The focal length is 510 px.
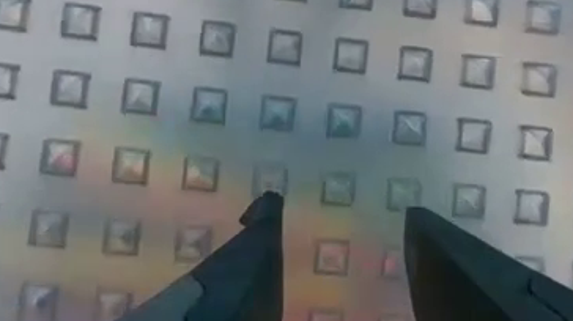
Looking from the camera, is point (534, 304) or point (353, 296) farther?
point (353, 296)

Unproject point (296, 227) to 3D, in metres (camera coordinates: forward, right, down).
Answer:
(0.124, 0.003, 0.016)

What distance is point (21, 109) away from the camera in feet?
0.403

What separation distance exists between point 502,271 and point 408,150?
0.184 ft

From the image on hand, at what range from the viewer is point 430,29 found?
0.129m

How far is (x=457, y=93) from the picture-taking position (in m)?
0.129

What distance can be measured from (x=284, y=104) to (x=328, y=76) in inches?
0.52

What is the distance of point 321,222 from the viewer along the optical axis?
0.125 m

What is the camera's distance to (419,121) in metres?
0.128

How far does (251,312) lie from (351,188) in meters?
0.062

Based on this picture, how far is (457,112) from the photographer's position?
0.129 m

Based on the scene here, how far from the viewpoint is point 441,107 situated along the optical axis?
128mm

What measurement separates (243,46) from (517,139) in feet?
0.244

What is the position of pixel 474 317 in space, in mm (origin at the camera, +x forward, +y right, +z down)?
(73, 27, 22)

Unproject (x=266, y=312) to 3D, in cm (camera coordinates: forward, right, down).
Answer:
(8.1, -0.3, 2.4)

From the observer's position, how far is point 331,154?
126mm

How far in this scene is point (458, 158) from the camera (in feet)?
0.421
